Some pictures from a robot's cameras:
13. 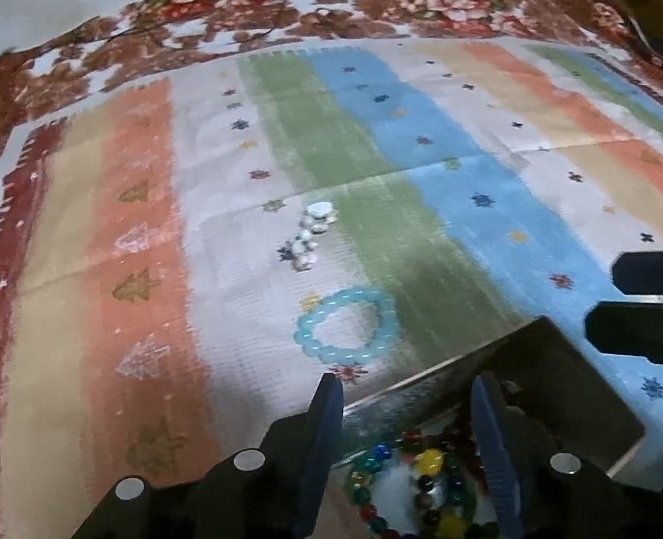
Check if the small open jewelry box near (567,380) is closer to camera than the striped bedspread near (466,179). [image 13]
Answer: Yes.
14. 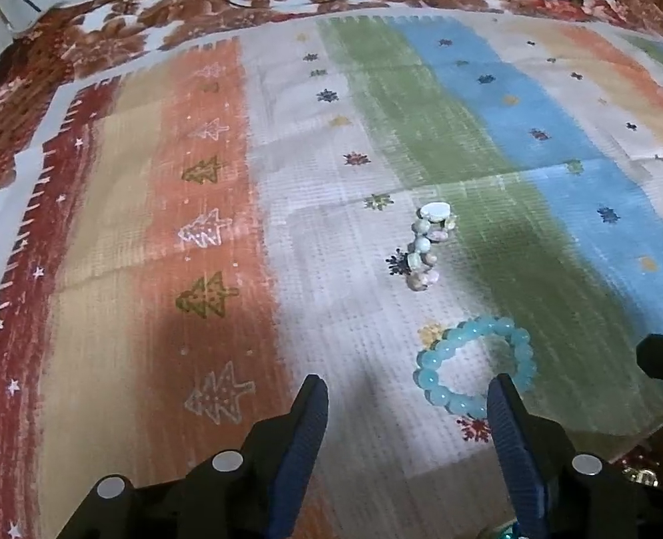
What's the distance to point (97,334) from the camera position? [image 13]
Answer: 28.0 cm.
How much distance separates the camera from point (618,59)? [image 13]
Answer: 81.6 cm.
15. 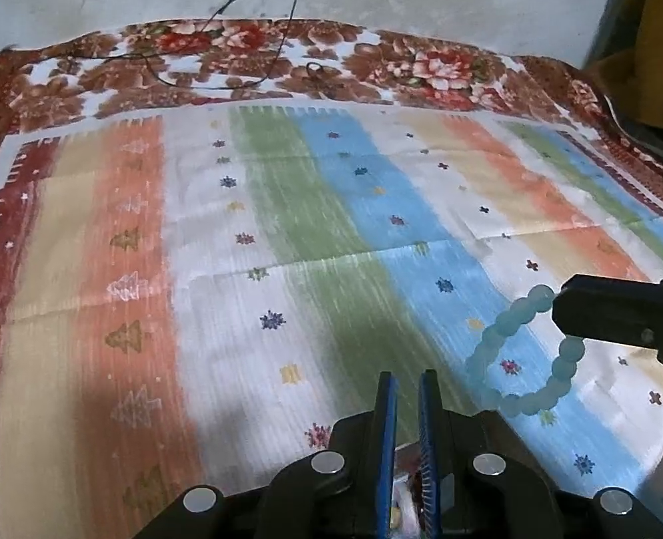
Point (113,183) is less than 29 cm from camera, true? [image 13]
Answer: No.
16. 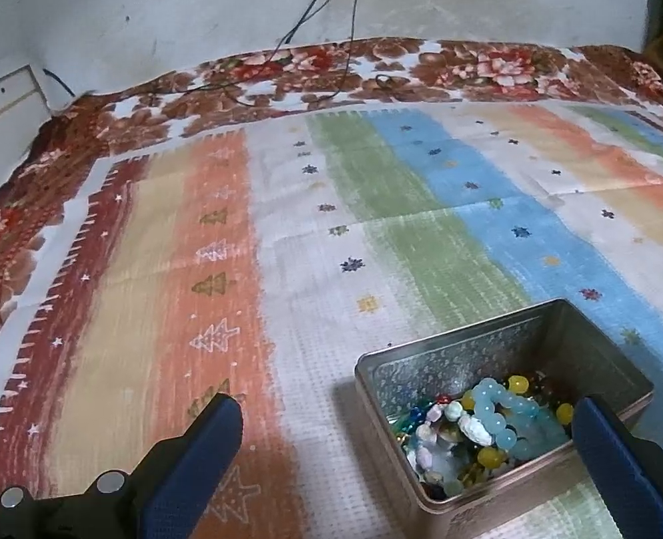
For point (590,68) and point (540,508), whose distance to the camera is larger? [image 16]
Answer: Point (590,68).
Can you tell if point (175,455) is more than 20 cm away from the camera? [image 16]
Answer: No.
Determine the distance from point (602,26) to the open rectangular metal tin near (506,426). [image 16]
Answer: 155.0 cm.
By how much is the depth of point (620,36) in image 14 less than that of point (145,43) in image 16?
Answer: 39.0 cm.
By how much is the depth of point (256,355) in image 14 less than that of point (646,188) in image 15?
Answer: 57.8 cm.
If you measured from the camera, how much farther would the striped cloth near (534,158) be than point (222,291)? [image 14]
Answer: 7.1 cm.
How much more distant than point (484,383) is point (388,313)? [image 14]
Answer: 3.5 cm.
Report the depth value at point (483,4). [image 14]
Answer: 63.5 cm.
